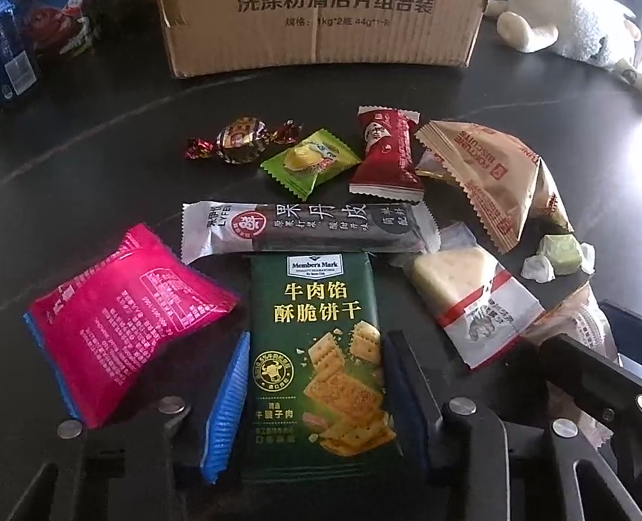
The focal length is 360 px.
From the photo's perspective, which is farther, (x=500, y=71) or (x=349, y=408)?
(x=500, y=71)

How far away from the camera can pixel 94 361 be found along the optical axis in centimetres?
10.2

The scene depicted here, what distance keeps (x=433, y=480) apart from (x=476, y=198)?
11.6 cm

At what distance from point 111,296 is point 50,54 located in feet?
1.15

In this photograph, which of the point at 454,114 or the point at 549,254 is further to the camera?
the point at 454,114

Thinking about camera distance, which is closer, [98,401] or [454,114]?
[98,401]

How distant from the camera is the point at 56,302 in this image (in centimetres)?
10.6

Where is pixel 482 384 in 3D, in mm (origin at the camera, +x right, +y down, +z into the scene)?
(63, 49, 124)

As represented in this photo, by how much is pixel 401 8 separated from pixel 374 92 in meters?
0.07

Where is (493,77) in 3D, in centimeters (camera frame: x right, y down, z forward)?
(15.2, -15.9, 25.6)

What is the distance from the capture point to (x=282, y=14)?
0.19 meters

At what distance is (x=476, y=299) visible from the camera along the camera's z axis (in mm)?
133

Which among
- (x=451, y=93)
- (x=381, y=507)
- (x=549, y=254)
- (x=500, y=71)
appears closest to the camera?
(x=381, y=507)

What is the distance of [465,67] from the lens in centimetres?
26.0

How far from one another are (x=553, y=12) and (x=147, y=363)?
0.51 meters

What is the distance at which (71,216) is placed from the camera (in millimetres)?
158

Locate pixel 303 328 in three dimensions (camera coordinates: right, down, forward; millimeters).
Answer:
(-6, 24, 121)

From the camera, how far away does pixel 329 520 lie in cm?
9.7

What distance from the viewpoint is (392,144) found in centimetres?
16.5

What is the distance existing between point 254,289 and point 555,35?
0.44m

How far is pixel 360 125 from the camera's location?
0.20 meters

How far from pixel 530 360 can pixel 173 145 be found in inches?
8.44

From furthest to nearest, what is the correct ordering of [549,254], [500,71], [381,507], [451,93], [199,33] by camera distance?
[500,71] → [451,93] → [199,33] → [549,254] → [381,507]
